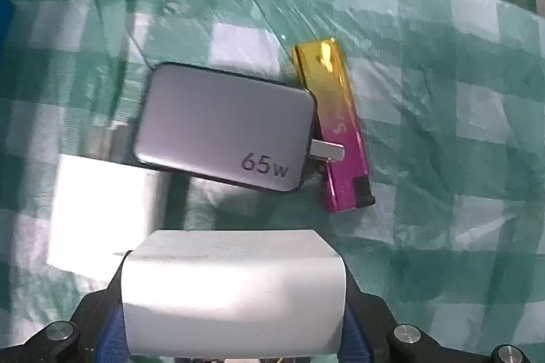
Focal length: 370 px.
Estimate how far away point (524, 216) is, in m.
0.163
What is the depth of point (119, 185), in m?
0.148
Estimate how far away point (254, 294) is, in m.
0.093
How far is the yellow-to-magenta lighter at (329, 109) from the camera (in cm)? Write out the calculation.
Real span ~ 7.9 cm
Edge pixels: (313, 40), (354, 208)
Span in pixels = sqrt((354 - 313)**2 + (208 - 40)**2) = 173 px
Distance from the camera = focal length * real span / span in pixels = 370 * 7.9 / 173 = 16.9 cm
